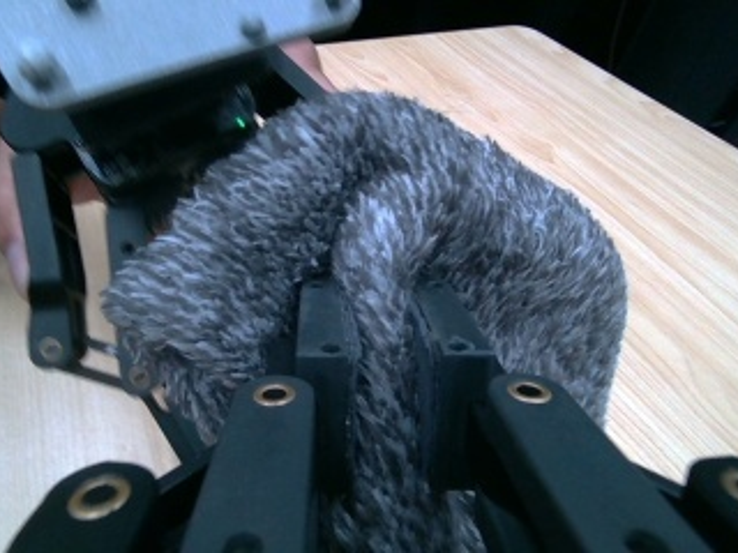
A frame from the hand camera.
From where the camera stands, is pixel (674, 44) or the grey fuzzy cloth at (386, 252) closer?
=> grey fuzzy cloth at (386, 252)
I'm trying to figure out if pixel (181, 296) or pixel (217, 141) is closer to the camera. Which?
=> pixel (181, 296)
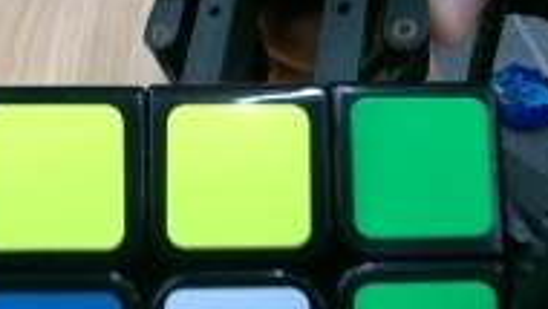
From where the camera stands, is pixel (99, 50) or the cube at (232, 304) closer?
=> cube at (232, 304)
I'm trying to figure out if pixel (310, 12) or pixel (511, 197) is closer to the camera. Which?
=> pixel (511, 197)
